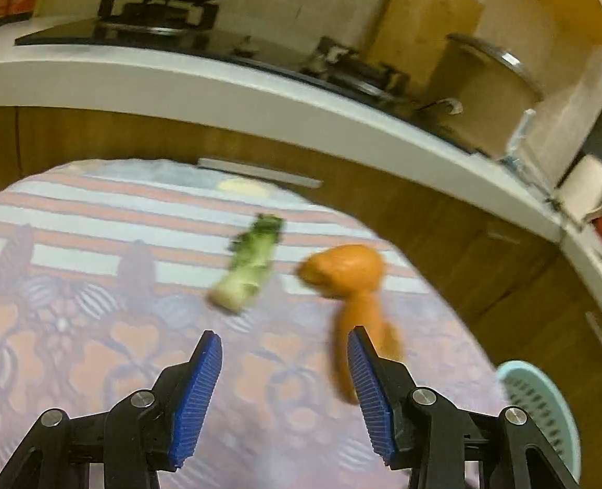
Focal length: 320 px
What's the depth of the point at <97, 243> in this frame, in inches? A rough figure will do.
8 in
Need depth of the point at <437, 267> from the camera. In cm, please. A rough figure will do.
58 cm
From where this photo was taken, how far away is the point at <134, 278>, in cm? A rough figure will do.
20 cm
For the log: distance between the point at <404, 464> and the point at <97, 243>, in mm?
234 mm
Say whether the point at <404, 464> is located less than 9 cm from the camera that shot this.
yes
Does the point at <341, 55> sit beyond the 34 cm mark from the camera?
yes
